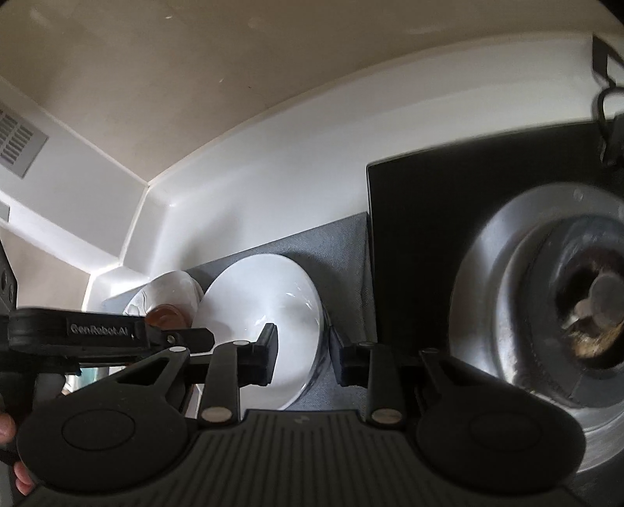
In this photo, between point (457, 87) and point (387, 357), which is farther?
point (457, 87)

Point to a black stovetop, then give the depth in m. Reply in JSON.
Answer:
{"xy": [412, 234], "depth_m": 0.217}

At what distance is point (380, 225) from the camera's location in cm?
23.6

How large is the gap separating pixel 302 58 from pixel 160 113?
0.652ft

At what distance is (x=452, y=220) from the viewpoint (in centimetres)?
20.3

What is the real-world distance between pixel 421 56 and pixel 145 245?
1.534ft

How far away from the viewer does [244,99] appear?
30.1cm

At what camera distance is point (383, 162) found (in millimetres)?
262

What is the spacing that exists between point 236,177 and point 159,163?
14.1 centimetres

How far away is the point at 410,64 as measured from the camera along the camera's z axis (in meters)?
0.230

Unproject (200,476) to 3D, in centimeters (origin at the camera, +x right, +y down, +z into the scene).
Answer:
(-1.8, 3.6, 3.7)

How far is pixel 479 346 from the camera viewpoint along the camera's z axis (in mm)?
157

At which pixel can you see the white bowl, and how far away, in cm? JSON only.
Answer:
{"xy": [265, 304], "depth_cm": 19.8}

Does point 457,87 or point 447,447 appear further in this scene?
point 457,87

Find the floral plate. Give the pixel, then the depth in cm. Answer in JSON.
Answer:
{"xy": [171, 292], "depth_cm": 30.6}

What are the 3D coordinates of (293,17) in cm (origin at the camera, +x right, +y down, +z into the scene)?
(-1.0, -23.4, 20.4)

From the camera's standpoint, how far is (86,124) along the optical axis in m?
0.308

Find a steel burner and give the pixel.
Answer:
[554, 304]

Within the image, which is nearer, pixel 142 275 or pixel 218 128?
pixel 218 128

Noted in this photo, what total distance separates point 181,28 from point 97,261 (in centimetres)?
38.2

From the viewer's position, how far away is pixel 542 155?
17.3 centimetres
